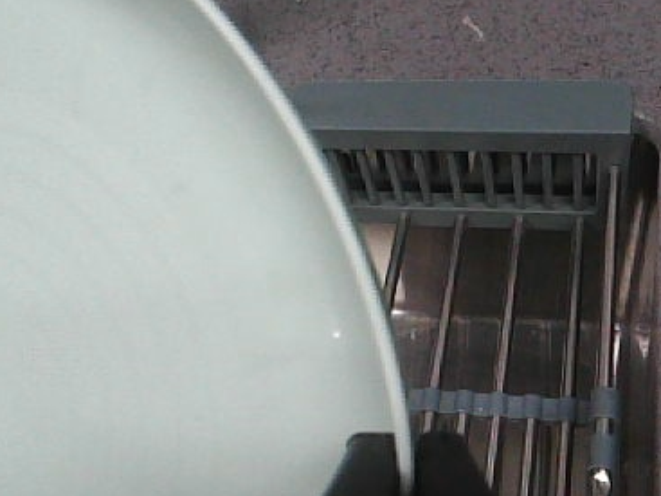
How far from the camera would you say the plate at [71, 305] is? 16.8 centimeters
How far from the camera would you say the spot at pixel [600, 33] is? 48.6 centimeters
How far from the camera would you say the spot at pixel [58, 408] is? 17.0 centimeters
How far from the camera would you say the spot at pixel [152, 197] is? 16.0 centimeters
How far from the camera would you say the rack at [501, 285] is? 49.9 centimeters
